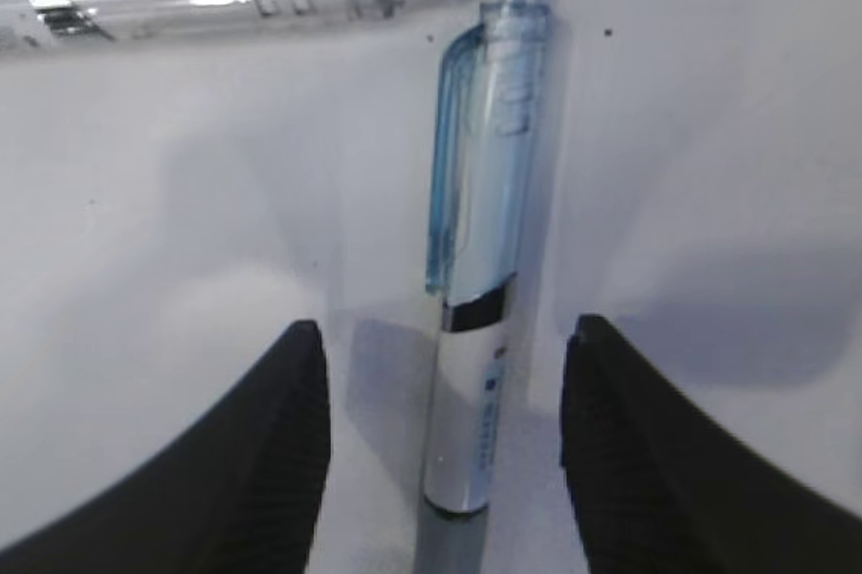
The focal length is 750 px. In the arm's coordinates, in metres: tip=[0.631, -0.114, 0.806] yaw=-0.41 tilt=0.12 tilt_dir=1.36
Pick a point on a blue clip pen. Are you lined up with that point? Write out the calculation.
Blue clip pen: at (493, 65)
Spot straight below the gripper: (443, 337)
Offset right in the picture ~ 0.007 m
Offset up in the picture ~ 0.044 m
Picture right, in the arm's axes = (cos(yaw), sin(yaw)) = (cos(-0.41), sin(-0.41)) = (0.917, -0.399)
Picture up, in the arm's axes = (-sin(yaw), cos(yaw)) = (0.399, 0.917)
Move = offset right * picture right + offset up * picture up = 0.007 * (0.917, -0.399) + 0.044 * (0.399, 0.917) = (0.024, 0.038) m
New position = tip + move = (0.631, -0.114) + (0.024, 0.038) = (0.655, -0.076) m
Length of the move = sqrt(0.024**2 + 0.038**2) = 0.045 m
Lined up (within 0.02 m)? 0.045 >= 0.02, so no
